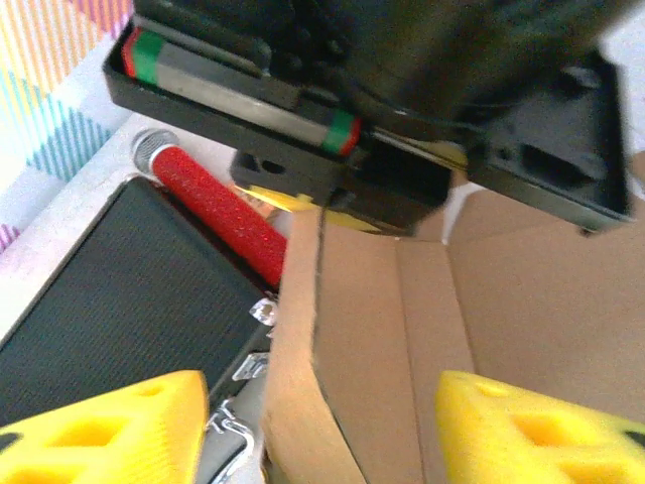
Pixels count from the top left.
Measured sideways from the fingers, the position of the small red cylinder @ (218, 207) is 3.5 inches left.
Along the tool axis, the small red cylinder @ (218, 207) sits beyond the tool tip by 10.5 inches.
